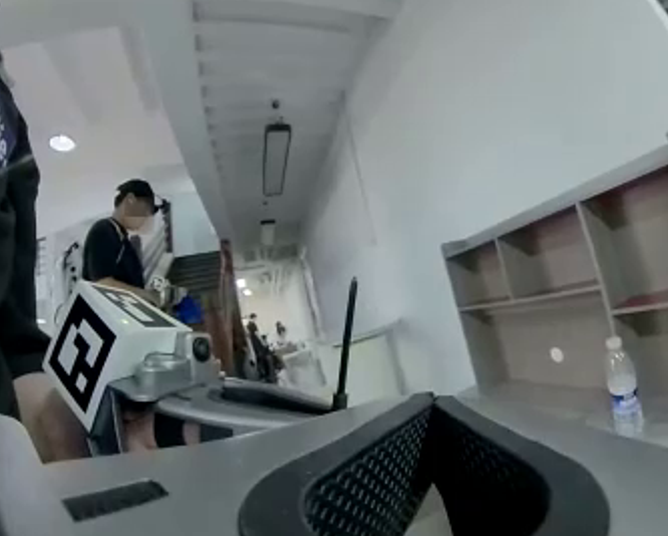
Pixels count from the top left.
<question>How far is pixel 590,55 from where the picture was taken?</question>
<answer>Roughly 464mm.</answer>
<question>what is distance of pixel 434,171 to the camera</question>
<answer>It's 1235mm away.</answer>
<question>Which of these is closer to the viewer: pixel 530,127 or pixel 482,392?</question>
<answer>Pixel 530,127 is closer.</answer>
